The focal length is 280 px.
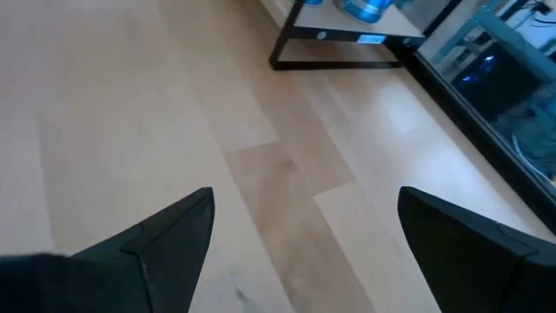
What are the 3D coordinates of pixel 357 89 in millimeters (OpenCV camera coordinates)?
(83, -68, 293)

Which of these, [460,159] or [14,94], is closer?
[14,94]

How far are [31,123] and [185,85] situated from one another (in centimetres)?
9.3

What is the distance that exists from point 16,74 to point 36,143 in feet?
0.17

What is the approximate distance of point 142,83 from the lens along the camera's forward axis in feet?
0.64

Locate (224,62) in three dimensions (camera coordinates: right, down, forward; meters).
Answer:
(-0.045, -0.079, 0.239)

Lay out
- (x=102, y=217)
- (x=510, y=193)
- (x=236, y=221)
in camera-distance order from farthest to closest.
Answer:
(x=510, y=193) > (x=236, y=221) > (x=102, y=217)

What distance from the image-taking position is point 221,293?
13.9 centimetres

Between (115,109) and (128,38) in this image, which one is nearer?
(115,109)

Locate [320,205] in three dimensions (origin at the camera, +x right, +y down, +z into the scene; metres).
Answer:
(0.029, 0.034, 0.193)

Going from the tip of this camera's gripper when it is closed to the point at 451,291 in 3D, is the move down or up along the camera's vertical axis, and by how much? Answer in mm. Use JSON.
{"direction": "down", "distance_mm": 20}

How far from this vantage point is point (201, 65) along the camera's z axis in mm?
227

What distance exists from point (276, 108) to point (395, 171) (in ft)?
0.38

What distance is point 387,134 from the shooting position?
269 millimetres

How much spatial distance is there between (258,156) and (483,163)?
26.1cm

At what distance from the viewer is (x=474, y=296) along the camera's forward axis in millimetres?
72

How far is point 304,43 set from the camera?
0.981 ft

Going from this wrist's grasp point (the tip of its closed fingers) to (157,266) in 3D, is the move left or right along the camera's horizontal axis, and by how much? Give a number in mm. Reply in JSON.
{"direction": "left", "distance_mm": 39}

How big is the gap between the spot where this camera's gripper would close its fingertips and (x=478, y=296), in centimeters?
5.8

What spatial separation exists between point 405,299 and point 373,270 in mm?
26

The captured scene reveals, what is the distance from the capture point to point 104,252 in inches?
2.43

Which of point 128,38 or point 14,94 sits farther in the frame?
point 128,38

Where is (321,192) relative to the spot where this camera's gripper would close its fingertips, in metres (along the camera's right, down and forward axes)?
(0.020, 0.008, 0.090)

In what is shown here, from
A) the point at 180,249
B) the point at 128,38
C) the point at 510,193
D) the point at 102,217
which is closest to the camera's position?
the point at 180,249

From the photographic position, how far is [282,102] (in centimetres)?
23.8

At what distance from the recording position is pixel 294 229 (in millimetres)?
175

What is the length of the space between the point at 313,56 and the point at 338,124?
8.9 centimetres
